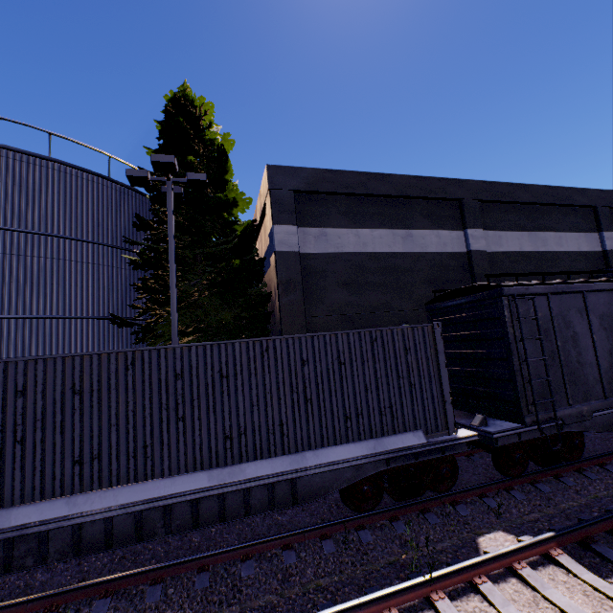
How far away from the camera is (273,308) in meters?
13.4

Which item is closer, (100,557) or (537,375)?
(100,557)

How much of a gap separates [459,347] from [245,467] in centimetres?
695

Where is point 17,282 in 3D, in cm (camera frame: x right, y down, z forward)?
(-1003, -85, 1064)

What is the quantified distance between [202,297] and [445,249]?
10849mm

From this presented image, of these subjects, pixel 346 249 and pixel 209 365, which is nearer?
pixel 209 365

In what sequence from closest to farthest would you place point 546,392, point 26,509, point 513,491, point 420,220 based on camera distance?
point 26,509 < point 513,491 < point 546,392 < point 420,220

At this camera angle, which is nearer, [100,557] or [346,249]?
[100,557]

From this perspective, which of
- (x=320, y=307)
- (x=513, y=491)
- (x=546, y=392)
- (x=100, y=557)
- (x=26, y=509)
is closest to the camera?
(x=26, y=509)

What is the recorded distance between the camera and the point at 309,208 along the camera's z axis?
40.5ft

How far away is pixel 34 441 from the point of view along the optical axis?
518 centimetres

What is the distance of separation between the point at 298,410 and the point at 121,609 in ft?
13.6

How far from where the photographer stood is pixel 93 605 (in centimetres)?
499

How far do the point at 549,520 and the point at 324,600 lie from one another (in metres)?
4.91

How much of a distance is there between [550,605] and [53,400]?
27.1 ft

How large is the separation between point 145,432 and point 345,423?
12.9ft

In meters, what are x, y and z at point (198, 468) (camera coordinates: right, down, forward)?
(-2.02, 3.04, 5.75)

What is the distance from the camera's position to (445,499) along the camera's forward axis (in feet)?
23.0

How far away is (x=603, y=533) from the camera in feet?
18.3

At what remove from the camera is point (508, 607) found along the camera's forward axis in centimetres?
421

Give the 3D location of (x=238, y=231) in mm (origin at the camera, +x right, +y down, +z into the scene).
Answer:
(-3210, -3524, 14367)

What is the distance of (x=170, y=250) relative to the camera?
9859 millimetres

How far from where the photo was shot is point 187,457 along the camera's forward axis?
575cm
